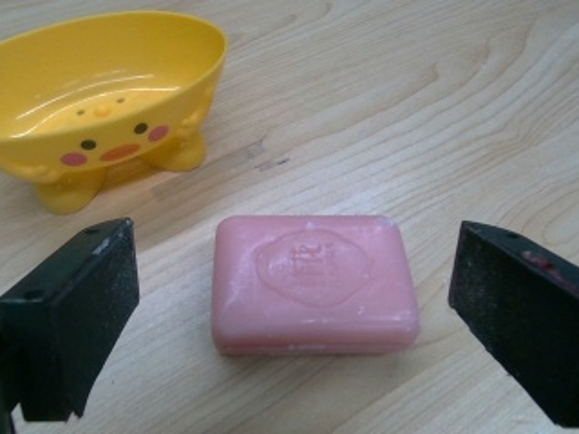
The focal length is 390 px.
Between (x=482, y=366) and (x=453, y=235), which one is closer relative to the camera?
(x=482, y=366)

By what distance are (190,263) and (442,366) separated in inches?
4.51

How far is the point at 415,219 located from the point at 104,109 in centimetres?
16.7

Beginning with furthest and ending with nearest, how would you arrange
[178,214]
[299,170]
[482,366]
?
1. [299,170]
2. [178,214]
3. [482,366]

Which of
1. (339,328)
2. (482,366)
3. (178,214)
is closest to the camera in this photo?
(339,328)

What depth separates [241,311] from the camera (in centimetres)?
14.0

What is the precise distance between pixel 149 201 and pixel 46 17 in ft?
0.63

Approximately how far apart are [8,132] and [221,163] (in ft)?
0.34

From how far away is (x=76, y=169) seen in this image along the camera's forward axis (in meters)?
0.16

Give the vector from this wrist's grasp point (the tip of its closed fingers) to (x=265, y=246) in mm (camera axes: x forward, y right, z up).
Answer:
(39, -9, -4)

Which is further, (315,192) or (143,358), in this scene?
(315,192)

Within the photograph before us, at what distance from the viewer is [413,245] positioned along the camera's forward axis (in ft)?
0.64

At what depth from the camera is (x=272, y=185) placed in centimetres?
20.6

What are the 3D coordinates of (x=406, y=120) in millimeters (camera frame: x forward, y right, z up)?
(242, 69, 58)

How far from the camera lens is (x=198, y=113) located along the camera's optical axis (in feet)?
0.57

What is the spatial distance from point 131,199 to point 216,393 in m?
0.10

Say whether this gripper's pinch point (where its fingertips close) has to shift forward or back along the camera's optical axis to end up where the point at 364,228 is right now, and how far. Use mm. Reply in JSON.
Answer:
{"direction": "forward", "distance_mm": 47}

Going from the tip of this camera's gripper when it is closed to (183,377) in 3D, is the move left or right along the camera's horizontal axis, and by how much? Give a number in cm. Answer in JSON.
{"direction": "left", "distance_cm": 4.1}

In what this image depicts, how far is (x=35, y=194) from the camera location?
7.39 inches

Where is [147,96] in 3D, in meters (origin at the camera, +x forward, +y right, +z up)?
(0.199, -0.074, 0.063)

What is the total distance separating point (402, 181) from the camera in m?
0.22

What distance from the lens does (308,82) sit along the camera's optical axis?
254 millimetres

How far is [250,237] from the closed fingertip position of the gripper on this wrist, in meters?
0.04

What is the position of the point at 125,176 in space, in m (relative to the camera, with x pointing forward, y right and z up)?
(0.199, -0.086, 0.021)

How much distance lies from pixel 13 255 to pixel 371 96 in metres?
0.22

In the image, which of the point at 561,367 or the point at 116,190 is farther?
the point at 116,190

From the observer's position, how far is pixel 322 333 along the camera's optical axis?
0.14 metres
